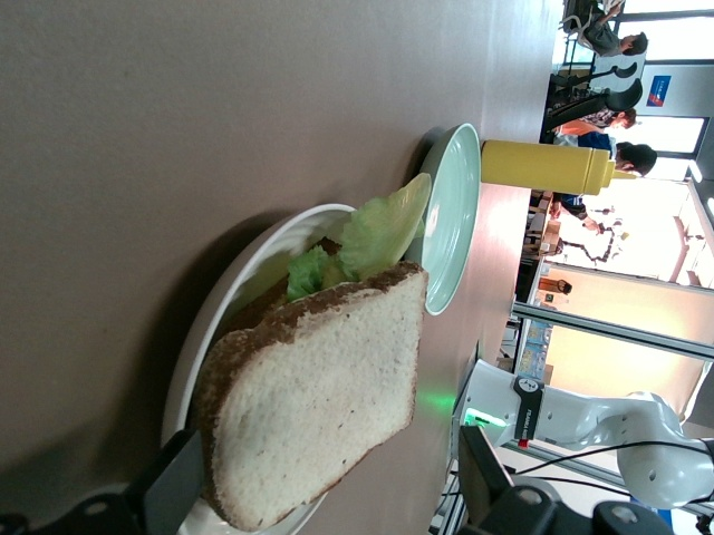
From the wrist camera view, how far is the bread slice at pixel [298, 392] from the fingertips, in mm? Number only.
33

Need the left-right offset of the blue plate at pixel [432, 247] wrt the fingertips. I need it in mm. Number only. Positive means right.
89

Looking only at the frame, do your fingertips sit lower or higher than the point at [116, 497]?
Higher.

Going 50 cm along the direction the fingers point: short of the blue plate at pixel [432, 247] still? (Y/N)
N.

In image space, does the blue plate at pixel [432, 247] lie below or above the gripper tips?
Above.

